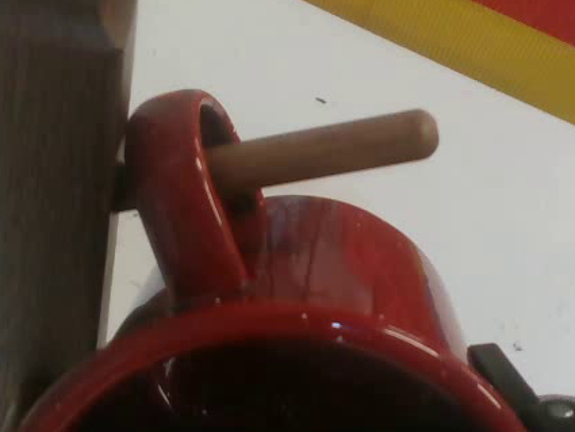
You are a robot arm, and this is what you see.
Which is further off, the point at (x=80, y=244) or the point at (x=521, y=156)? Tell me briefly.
The point at (x=521, y=156).
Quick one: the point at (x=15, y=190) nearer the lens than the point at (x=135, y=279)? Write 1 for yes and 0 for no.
1
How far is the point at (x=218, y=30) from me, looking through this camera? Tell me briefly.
Roughly 0.611 m from the viewpoint.
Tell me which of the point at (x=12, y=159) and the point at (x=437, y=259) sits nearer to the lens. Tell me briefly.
Closer: the point at (x=12, y=159)
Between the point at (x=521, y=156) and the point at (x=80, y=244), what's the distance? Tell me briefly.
They're about 0.502 m apart.
